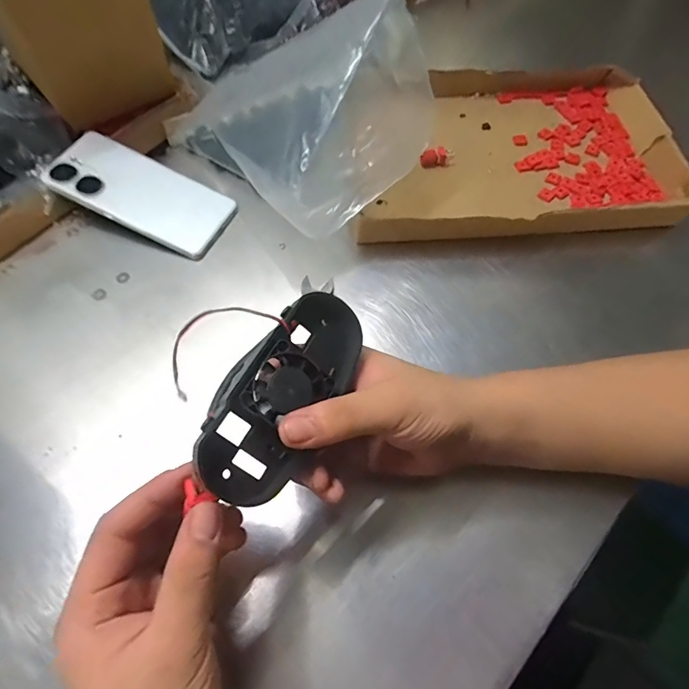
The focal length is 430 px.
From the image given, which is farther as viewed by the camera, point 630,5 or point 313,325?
point 630,5

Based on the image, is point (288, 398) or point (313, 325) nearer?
point (288, 398)

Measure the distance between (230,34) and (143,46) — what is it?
0.374 feet

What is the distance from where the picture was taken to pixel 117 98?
1.842 ft

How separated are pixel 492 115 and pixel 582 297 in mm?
251

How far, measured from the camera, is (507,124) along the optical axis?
0.480 metres

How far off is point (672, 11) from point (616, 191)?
901mm

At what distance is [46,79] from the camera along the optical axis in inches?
20.72

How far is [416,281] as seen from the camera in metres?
0.377

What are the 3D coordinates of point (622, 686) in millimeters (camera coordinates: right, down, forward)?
(314, 386, 487)

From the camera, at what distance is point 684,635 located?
475 millimetres

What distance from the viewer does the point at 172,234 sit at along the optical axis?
0.395 meters

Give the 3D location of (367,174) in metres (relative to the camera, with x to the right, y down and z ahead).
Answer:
(0.020, -0.149, 0.377)

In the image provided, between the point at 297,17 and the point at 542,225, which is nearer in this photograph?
the point at 542,225

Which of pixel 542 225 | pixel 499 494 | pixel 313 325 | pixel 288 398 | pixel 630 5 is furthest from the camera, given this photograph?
pixel 630 5

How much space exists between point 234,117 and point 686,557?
0.696 meters

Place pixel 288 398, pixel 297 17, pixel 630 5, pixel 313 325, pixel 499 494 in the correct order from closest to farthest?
pixel 288 398
pixel 313 325
pixel 499 494
pixel 297 17
pixel 630 5

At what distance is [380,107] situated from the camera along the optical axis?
408 mm

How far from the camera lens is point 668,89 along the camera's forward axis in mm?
1121

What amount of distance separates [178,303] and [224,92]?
0.813 feet

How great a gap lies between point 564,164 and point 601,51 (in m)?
1.040

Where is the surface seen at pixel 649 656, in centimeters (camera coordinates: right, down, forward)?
(34.3, 35.0, 48.5)

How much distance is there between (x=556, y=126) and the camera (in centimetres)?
47.9
